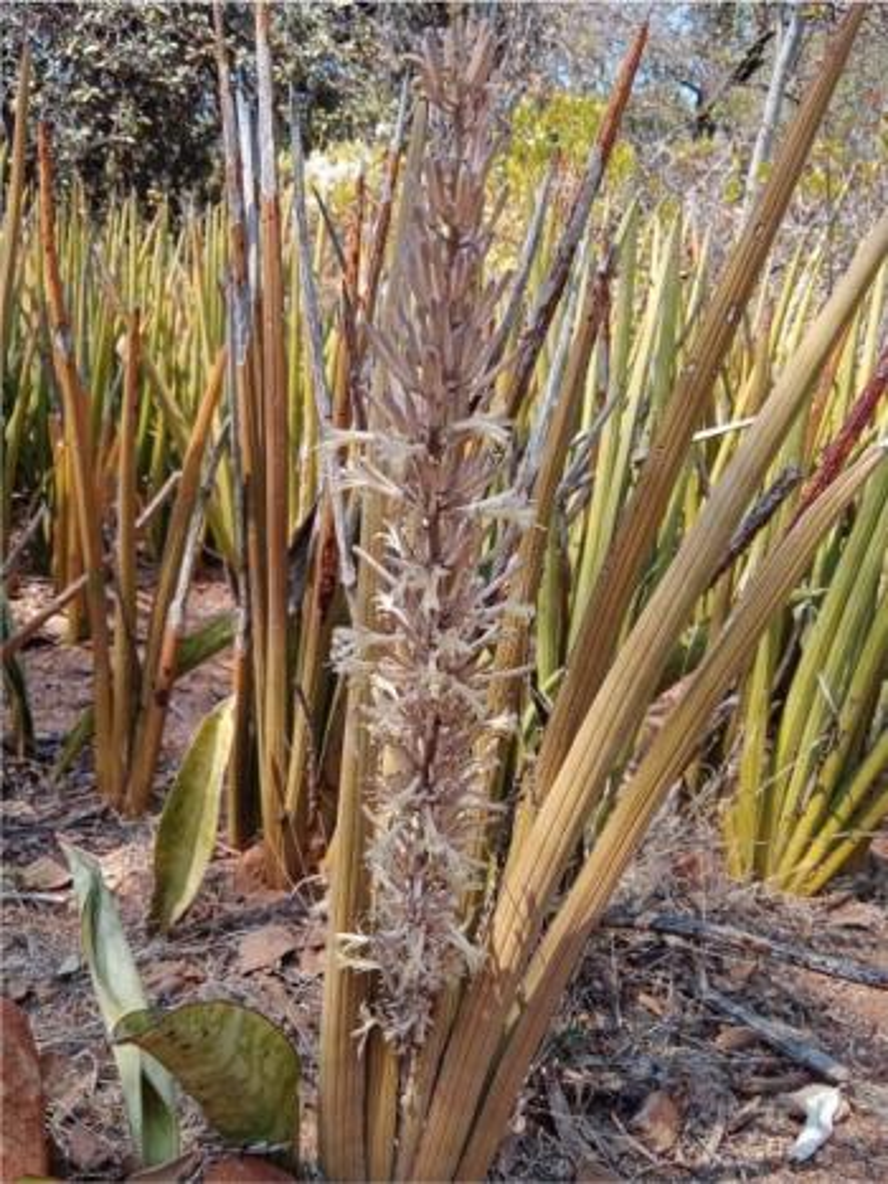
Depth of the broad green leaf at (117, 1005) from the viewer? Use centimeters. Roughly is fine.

Approximately 103 centimeters.

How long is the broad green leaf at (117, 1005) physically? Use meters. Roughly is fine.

Approximately 0.18 meters.

